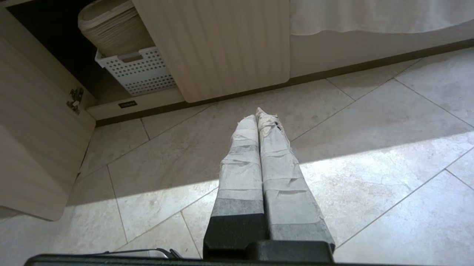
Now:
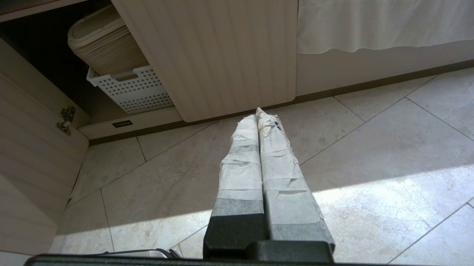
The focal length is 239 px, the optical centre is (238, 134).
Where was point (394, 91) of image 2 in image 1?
[382, 73]
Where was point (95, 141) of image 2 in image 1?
[102, 122]
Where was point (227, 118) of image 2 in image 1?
[226, 100]
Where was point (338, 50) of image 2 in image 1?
[328, 31]
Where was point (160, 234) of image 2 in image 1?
[164, 203]
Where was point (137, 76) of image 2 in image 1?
[142, 57]
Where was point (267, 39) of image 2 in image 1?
[262, 20]
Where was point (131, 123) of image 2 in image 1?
[136, 104]
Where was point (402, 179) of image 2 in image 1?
[387, 150]
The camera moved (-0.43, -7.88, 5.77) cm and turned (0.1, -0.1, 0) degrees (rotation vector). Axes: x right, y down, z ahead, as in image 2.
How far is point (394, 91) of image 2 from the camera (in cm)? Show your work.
In image 1: (382, 73)
Lens distortion: small
With the camera's turn undone = (382, 73) rotated by (-0.1, 0.1, 0) degrees = (383, 73)
Parallax in y = 73 - 91 = -18 px
Pixels from centre = 73 - 134 = -61 px
Depth = (focal length · move down - pixels from centre · move ahead) / parallax = (239 · (-7.88) - (-61) · 5.77) / (-18) = (-1883.32 - (-351.97)) / (-18) = -1531.35 / (-18) = 85.1 cm
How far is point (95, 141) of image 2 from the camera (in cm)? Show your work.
In image 1: (102, 122)
Lens distortion: small
With the camera's turn undone = (102, 122) rotated by (-0.1, 0.1, 0) degrees = (103, 122)
Parallax in y = 122 - 141 = -19 px
Pixels from centre = 122 - 134 = -12 px
Depth = (focal length · move down - pixels from centre · move ahead) / parallax = (239 · (-7.88) - (-12) · 5.77) / (-19) = (-1883.32 - (-69.24)) / (-19) = -1814.08 / (-19) = 95.5 cm
